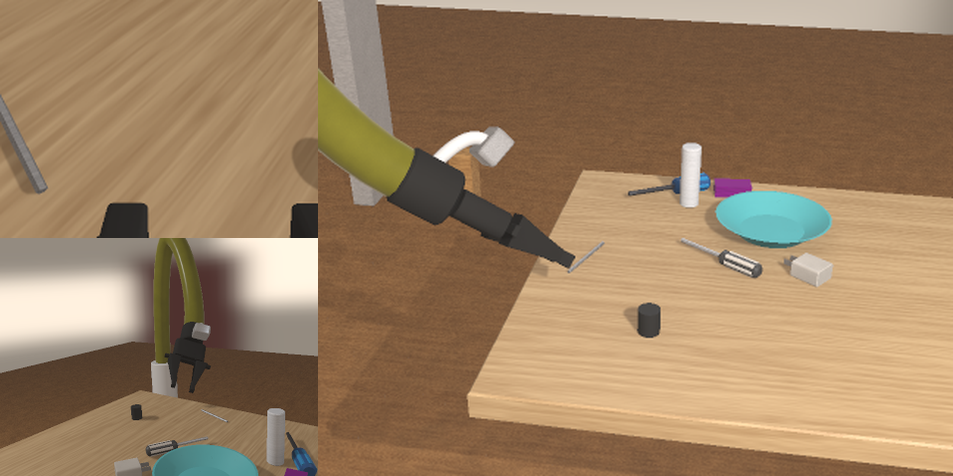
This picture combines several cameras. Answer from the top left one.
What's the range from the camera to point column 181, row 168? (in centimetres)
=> 18.7 centimetres, roughly.
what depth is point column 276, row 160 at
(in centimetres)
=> Somewhere near 20.2 centimetres.
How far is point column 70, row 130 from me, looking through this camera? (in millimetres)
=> Somewhere near 181 millimetres.
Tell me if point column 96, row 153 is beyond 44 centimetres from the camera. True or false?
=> false
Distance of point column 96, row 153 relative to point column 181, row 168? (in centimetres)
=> That's roughly 3.2 centimetres.
